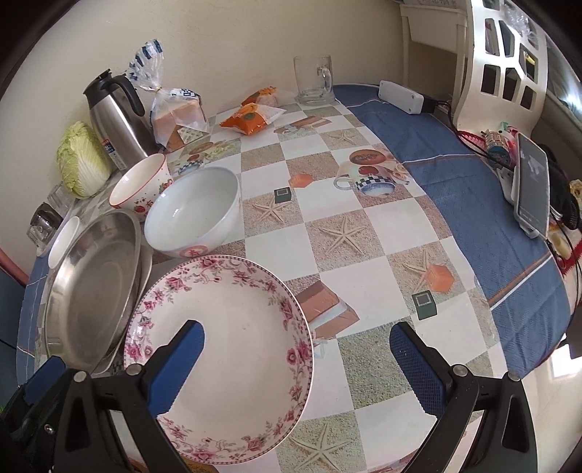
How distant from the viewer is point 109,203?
0.785 ft

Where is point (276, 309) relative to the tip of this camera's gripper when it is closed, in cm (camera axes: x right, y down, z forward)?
(-1.6, 0.6, 4.8)

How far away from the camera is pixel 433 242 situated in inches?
7.71

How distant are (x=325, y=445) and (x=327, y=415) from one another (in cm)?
2.7

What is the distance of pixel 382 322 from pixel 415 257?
0.073 metres

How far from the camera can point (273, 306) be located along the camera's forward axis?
0.178 meters

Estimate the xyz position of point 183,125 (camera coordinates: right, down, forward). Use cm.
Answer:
(-22.6, -26.4, 35.3)

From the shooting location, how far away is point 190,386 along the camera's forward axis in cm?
15.6

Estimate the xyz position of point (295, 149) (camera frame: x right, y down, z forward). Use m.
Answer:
(0.001, -0.162, 0.311)

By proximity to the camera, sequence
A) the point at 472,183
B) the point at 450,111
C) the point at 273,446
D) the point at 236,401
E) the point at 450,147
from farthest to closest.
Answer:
the point at 450,111
the point at 450,147
the point at 472,183
the point at 236,401
the point at 273,446

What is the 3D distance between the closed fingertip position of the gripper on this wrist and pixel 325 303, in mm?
62

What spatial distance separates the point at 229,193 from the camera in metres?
0.223

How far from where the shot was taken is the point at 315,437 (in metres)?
0.127

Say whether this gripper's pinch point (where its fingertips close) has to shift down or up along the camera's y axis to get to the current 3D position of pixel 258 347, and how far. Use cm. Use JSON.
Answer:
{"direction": "down", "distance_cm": 3.7}

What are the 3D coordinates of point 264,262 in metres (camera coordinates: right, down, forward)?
(-0.029, 0.006, 0.216)

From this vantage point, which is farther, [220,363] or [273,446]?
[220,363]

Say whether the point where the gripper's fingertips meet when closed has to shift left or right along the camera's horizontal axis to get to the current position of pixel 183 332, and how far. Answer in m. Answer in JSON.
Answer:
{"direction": "left", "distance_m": 0.054}

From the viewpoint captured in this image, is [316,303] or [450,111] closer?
[316,303]

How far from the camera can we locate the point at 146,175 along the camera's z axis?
30.1cm

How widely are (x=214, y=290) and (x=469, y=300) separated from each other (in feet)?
0.792

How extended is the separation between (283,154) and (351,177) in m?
0.111

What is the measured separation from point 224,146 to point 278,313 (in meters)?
0.326

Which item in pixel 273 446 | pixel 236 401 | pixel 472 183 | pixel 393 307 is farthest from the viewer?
pixel 472 183

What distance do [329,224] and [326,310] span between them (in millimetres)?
90

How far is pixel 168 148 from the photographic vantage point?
0.385 meters

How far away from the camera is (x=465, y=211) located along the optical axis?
0.211 meters

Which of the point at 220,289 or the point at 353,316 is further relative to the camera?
the point at 220,289
